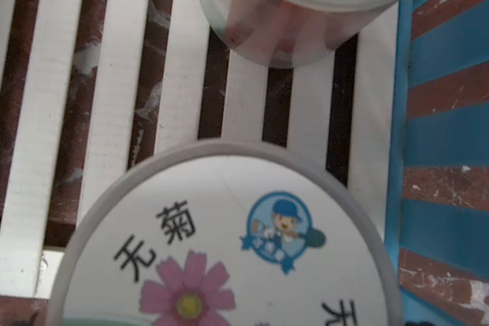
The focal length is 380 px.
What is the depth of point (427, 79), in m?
0.176
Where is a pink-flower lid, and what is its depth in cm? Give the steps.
Pixel: (226, 311)
Endpoints: (51, 297), (398, 297)
Span in pixels = 398 − 51 = 347 px
True span ≈ 7.3 cm
Depth = focal length × true span / span in pixels = 380 × 7.3 / 347 = 8.0 cm
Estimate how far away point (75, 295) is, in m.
0.080
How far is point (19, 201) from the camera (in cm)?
16.9
